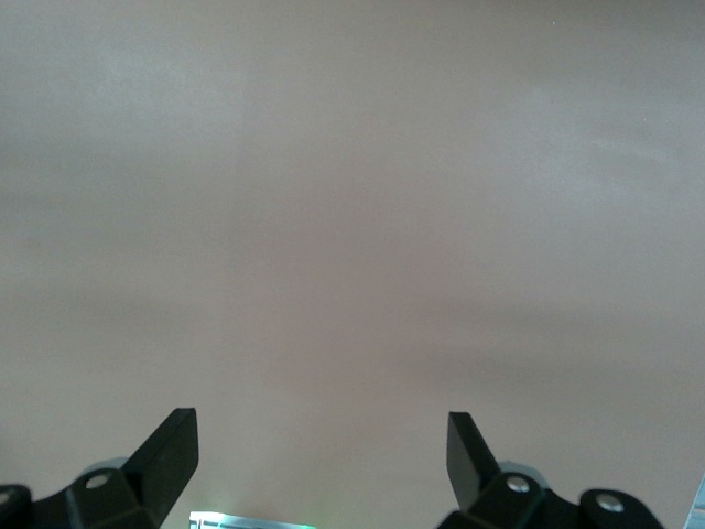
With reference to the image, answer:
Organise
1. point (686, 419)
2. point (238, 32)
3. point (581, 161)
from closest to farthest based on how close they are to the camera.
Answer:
point (238, 32) → point (581, 161) → point (686, 419)

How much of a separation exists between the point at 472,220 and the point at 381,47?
0.247m

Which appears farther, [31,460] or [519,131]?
[31,460]

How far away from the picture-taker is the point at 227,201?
0.560 meters

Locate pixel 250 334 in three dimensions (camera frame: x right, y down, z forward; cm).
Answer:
(-14.7, 9.6, 59.8)

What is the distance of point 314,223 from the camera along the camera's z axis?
0.567 meters

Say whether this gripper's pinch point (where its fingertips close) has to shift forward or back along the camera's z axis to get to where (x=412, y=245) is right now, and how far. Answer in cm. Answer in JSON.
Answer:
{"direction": "forward", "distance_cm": 41.1}

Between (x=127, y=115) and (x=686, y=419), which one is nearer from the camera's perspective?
(x=127, y=115)

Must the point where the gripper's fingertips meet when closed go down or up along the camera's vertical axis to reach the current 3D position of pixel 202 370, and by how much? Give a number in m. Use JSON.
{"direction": "down", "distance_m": 0.090}

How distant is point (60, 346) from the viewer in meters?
0.598

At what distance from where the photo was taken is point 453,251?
0.577m

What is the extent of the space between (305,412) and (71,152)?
18.59 inches

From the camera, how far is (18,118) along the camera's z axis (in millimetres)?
536

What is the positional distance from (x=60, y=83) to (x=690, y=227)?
844 mm

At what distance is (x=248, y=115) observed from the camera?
0.538 metres

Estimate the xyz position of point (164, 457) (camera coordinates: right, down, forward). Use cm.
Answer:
(-5.6, 5.6, 12.3)

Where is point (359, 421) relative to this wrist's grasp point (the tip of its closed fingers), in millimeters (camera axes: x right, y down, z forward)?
(17, 169, 463)

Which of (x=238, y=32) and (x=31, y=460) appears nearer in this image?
(x=238, y=32)

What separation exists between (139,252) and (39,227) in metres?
0.135

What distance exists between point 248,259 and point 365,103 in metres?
0.255

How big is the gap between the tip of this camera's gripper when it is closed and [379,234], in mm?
422

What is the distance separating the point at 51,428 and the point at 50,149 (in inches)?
15.82

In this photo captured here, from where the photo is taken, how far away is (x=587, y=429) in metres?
0.633

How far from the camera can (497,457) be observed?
0.641 metres

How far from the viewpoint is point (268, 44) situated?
522 mm

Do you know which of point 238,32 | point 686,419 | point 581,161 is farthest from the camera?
point 686,419

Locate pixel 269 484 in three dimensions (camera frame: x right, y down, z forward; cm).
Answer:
(-13.1, 33.3, 64.8)
